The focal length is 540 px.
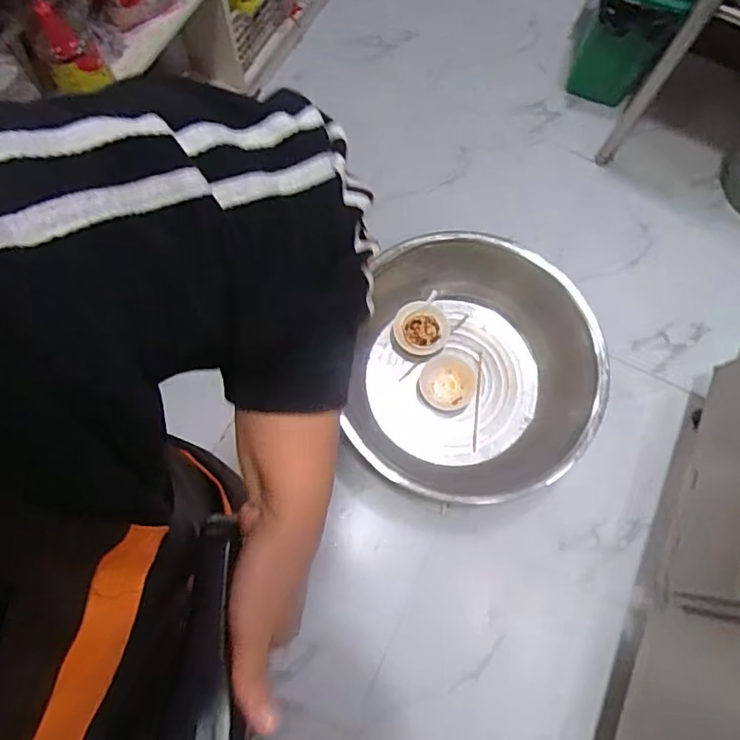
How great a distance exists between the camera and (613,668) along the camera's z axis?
1138 mm

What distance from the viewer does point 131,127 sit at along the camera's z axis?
7.92 inches

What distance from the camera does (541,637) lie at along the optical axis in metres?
1.158

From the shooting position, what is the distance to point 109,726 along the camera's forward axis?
34.4cm

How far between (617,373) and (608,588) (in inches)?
19.55

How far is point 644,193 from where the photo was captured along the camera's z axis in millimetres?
1500

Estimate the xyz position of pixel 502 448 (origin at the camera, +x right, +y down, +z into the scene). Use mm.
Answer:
(313, 184, 1274)

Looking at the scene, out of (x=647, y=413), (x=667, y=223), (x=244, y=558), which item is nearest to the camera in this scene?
(x=244, y=558)

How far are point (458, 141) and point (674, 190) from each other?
2.115 feet

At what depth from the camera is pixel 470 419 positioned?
4.256 feet

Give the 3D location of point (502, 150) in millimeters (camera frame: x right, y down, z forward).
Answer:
(372, -619, 1526)

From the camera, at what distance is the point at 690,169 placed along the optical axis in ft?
5.050

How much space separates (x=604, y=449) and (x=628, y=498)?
0.383ft

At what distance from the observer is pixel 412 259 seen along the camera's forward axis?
1299mm

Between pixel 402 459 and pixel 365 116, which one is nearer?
pixel 402 459

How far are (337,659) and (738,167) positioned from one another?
1613mm

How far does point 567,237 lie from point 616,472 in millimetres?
640

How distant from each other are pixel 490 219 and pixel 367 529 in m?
0.893

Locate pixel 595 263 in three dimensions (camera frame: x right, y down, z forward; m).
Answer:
(0.598, -0.284, 1.437)

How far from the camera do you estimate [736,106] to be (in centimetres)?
152.6

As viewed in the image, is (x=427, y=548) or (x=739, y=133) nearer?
(x=427, y=548)

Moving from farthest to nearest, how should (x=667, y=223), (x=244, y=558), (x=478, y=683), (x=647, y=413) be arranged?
1. (x=667, y=223)
2. (x=647, y=413)
3. (x=478, y=683)
4. (x=244, y=558)

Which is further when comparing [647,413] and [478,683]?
[647,413]
